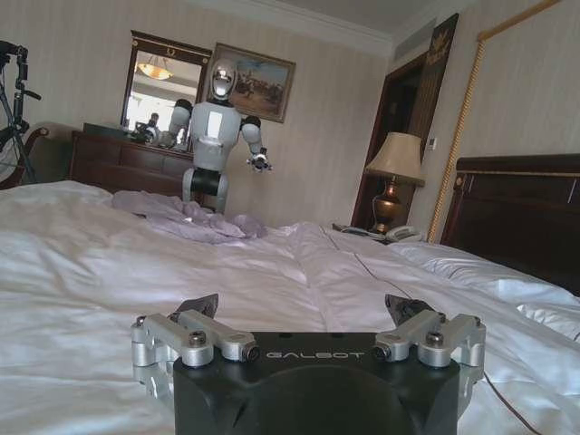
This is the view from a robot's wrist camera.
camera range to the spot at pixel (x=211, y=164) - 2.11m
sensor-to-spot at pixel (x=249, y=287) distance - 0.78m
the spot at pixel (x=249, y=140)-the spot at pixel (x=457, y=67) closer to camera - the spot at pixel (x=249, y=140)
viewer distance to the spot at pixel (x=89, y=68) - 3.36m
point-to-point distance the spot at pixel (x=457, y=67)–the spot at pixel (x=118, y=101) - 2.99m
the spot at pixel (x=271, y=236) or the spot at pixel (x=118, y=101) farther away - the spot at pixel (x=118, y=101)
